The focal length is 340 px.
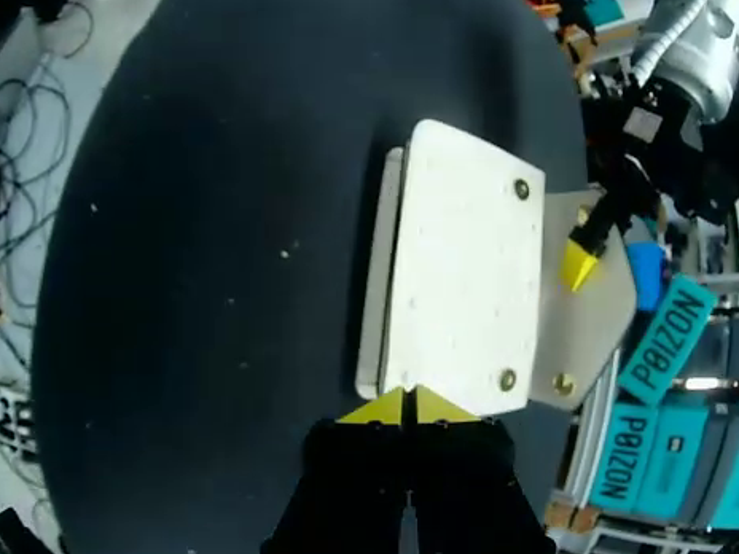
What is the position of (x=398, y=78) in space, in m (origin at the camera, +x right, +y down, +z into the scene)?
(0.022, -0.177, 0.264)

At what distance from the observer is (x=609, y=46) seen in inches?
83.36

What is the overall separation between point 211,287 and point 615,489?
3.680 feet

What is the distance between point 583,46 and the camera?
224.4cm

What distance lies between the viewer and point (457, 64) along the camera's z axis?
314mm

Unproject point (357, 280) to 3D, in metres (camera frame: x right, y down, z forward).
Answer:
(-0.009, 0.003, 0.241)

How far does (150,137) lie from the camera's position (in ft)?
0.506

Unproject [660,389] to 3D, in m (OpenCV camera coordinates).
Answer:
(0.748, 0.315, 0.607)

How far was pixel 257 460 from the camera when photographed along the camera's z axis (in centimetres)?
19.0

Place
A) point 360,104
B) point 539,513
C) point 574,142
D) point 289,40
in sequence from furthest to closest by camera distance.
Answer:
point 574,142 > point 539,513 > point 360,104 > point 289,40

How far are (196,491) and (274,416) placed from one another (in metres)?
0.079

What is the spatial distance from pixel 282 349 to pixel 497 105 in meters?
0.366

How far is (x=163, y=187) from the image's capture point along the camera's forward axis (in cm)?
16.2

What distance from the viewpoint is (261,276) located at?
199 mm

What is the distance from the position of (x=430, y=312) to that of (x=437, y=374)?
0.041 metres

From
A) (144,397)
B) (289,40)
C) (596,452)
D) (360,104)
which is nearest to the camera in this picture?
(144,397)

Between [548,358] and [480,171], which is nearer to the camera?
[480,171]

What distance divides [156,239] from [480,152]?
220 mm

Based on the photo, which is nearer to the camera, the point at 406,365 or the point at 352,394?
the point at 406,365

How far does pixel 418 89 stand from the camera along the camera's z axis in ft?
0.912

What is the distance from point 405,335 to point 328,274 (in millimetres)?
67

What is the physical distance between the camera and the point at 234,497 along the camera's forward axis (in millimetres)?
178

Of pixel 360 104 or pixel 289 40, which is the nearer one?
pixel 289 40
